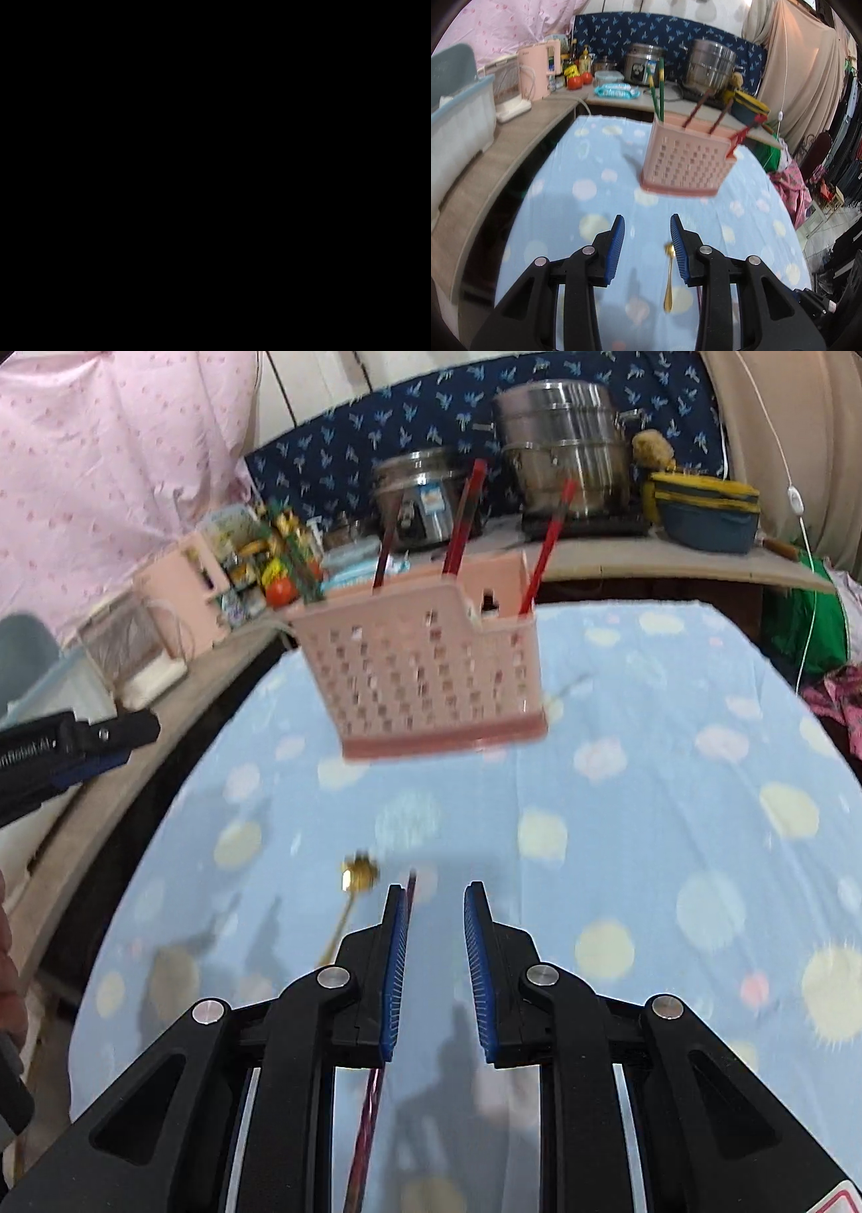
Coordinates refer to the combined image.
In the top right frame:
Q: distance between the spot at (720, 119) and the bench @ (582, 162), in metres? approx 0.314 metres
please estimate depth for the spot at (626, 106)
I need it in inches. Somewhere near 25.2 inches.
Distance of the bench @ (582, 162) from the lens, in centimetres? It's about 36.0 centimetres away.
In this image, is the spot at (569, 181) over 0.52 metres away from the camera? No
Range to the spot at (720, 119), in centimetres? Around 30.1 centimetres.
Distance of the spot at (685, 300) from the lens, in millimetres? Estimated at 194 millimetres.
